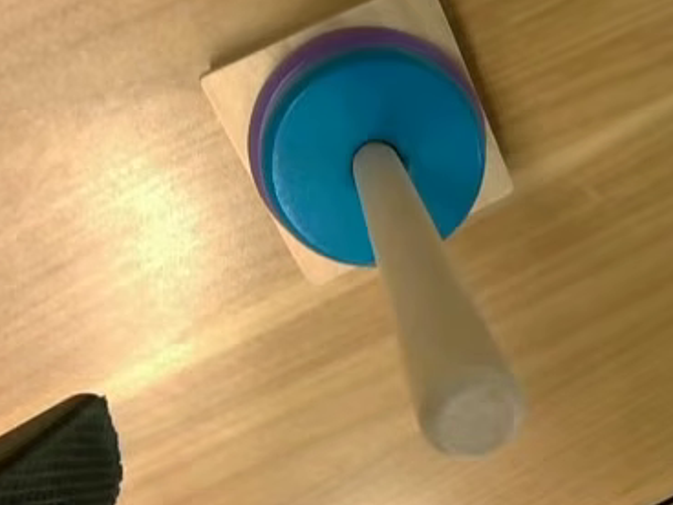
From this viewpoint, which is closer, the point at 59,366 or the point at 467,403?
the point at 467,403

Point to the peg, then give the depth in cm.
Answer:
[436, 310], 11.1 cm

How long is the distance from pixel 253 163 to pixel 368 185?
6.0 centimetres

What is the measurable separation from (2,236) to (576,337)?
0.23m

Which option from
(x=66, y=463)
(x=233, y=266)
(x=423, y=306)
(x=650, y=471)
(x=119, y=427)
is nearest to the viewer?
(x=66, y=463)

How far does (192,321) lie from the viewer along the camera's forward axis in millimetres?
290

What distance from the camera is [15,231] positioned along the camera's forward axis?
0.27 meters

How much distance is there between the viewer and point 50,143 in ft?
0.86

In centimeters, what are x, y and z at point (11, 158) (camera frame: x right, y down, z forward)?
(-11.2, -3.4, 26.4)

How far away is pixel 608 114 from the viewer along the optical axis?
0.27 metres

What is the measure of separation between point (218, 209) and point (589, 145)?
0.478ft

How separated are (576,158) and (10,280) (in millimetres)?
219

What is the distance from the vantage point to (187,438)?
0.31 metres

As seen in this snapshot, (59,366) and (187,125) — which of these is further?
(59,366)

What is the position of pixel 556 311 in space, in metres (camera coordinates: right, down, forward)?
(0.094, 0.025, 0.298)

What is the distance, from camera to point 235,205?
10.79 inches

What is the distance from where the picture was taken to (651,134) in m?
0.27

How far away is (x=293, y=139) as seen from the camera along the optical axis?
0.21 m
